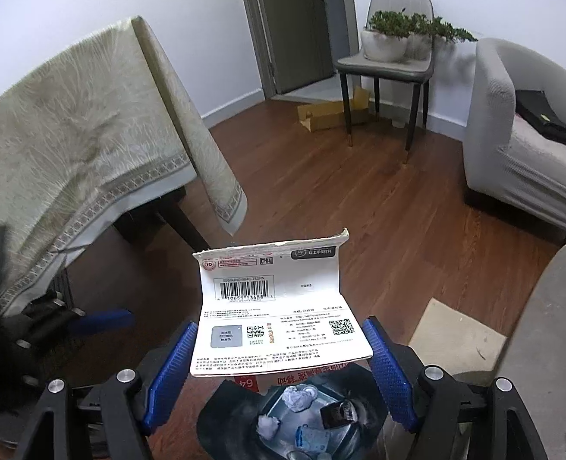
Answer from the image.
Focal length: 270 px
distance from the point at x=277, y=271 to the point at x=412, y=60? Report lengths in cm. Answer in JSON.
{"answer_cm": 132.4}

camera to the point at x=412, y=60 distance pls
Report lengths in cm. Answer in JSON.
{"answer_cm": 95.4}

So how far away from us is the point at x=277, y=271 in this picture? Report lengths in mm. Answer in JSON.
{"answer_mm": 125}

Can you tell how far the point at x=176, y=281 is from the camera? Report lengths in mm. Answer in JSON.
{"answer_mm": 830}

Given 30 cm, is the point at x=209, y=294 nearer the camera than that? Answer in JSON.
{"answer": true}

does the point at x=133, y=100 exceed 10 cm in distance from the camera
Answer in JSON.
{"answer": true}

